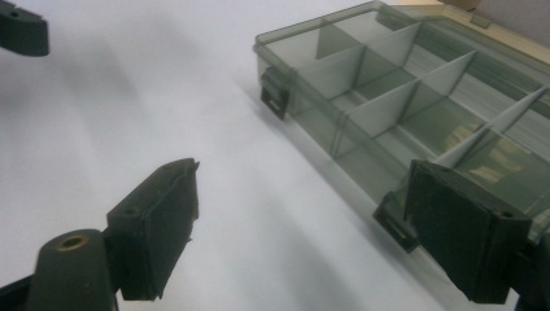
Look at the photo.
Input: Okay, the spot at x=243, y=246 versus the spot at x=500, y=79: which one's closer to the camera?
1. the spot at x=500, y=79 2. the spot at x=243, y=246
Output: 2.
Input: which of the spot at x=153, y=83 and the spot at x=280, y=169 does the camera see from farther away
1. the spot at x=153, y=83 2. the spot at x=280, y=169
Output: 1.
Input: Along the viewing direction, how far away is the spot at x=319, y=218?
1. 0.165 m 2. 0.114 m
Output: 1.
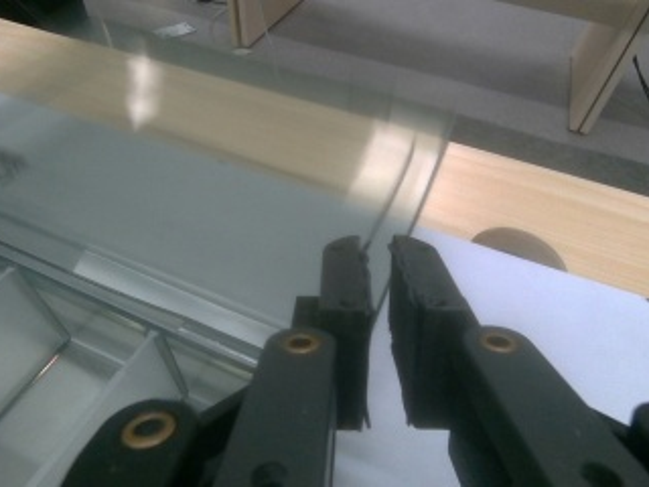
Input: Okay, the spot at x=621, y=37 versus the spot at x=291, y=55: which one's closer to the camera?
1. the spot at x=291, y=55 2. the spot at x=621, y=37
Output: 2.
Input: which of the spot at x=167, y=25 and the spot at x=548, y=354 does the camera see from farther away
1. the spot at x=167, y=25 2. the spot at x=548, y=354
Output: 1.
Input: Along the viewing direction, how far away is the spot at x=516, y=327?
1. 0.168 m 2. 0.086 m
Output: 1.
